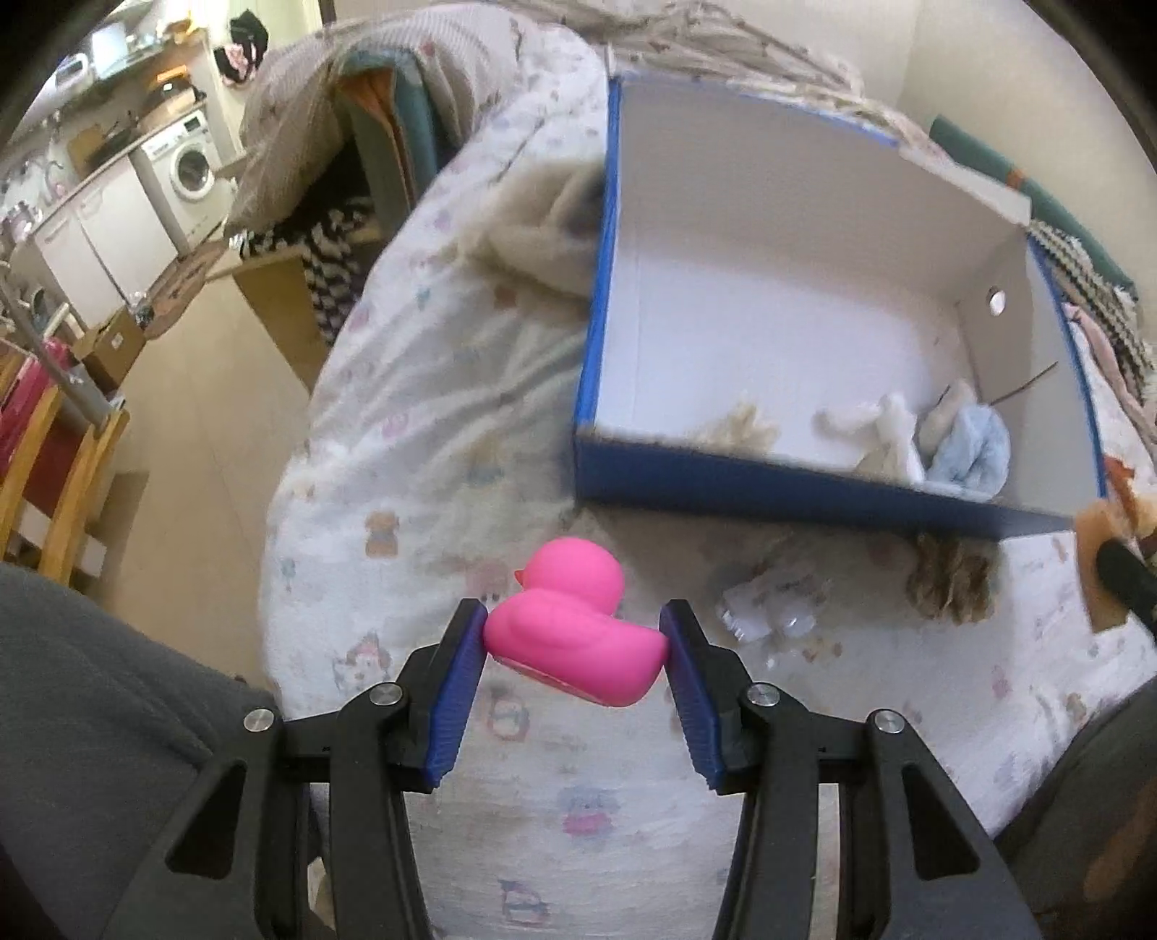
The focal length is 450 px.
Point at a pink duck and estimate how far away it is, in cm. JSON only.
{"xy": [572, 637], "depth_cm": 9.9}
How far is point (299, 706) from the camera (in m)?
0.168
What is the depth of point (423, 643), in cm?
19.7
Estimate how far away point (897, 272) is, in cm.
26.6
